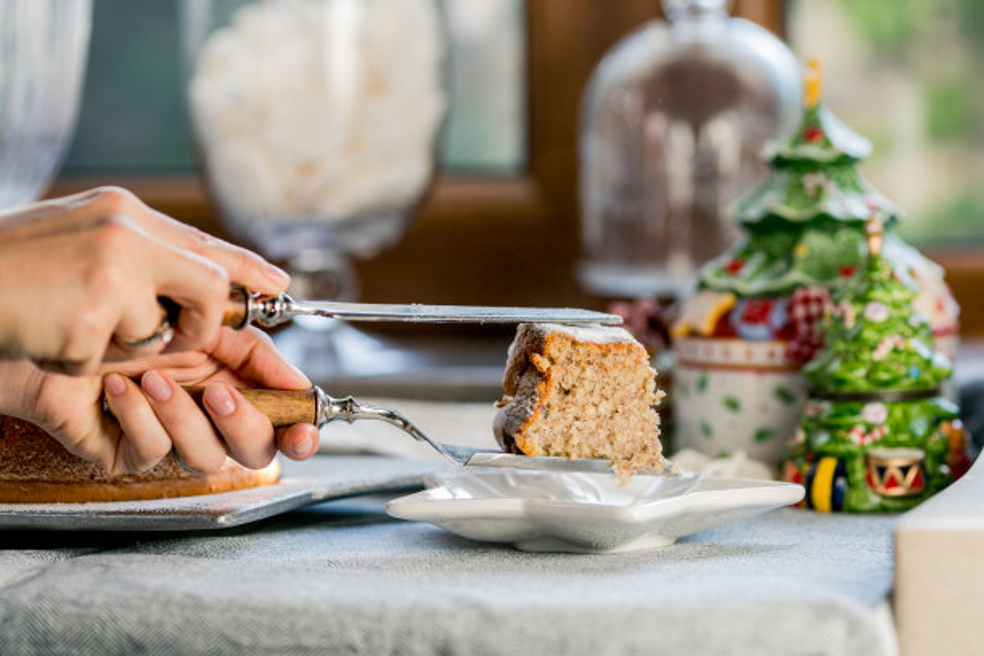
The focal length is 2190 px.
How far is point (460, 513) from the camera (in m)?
0.93
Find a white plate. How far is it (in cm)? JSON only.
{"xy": [586, 508], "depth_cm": 91.0}
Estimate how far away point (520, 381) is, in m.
0.97
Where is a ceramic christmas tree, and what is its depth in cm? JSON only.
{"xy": [787, 288], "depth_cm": 112.4}
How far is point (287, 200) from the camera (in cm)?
147.1
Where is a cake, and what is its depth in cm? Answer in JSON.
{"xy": [581, 397], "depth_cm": 95.7}
